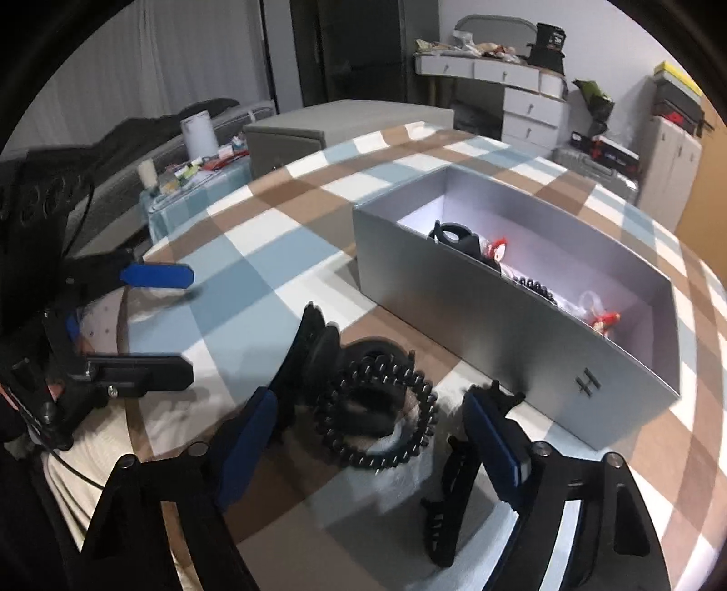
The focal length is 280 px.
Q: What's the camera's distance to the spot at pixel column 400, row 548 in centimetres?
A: 8.8cm.
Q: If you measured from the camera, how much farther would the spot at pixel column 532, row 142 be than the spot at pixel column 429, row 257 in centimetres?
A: 104.6cm.
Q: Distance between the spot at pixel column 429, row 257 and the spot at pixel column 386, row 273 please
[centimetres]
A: 3.6cm.
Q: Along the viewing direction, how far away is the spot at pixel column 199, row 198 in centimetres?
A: 64.5cm.
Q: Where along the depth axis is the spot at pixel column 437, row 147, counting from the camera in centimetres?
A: 41.0cm.
